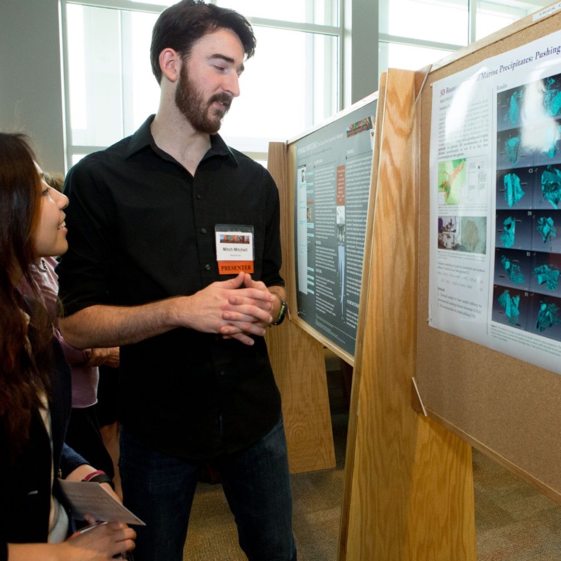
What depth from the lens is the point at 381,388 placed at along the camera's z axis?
1.28 m

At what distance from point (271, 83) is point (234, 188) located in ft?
12.3

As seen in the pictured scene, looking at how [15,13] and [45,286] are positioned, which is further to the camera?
[15,13]

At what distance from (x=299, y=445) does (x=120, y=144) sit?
2.06m

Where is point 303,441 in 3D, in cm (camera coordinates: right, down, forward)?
(13, 92, 280)

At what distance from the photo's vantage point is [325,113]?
4.91 m

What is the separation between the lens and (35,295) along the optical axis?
997mm

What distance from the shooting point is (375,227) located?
3.99 ft

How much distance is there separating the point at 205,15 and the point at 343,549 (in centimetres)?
155

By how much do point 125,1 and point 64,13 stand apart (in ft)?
1.67

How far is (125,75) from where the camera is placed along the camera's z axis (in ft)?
13.9

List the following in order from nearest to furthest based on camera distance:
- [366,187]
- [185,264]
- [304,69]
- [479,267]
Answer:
1. [479,267]
2. [185,264]
3. [366,187]
4. [304,69]

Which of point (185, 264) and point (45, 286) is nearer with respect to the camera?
point (185, 264)

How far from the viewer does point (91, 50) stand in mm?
4129

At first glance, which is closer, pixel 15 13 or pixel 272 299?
pixel 272 299

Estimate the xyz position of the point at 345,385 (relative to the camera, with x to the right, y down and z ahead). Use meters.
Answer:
(0.49, 0.78, 3.63)

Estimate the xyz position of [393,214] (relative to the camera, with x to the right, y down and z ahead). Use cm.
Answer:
(28, -16, 121)

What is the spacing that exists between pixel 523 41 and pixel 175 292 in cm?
90

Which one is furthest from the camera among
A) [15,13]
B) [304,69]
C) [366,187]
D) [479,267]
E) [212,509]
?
[304,69]

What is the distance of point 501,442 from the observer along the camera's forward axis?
1.01 meters

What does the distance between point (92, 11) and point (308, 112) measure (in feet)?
6.88

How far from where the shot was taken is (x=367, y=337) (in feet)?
4.14

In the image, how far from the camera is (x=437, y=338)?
118cm
